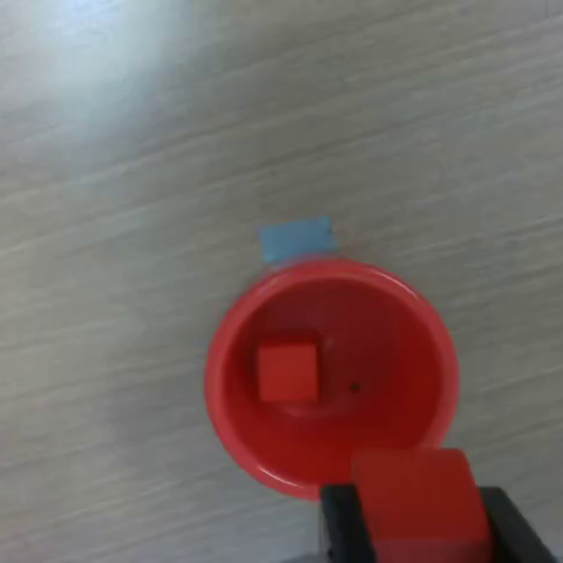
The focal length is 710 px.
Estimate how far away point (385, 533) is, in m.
0.134
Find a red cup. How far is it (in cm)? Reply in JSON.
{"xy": [387, 354], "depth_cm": 33.7}
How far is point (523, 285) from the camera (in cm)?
33.8
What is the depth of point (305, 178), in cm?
32.6
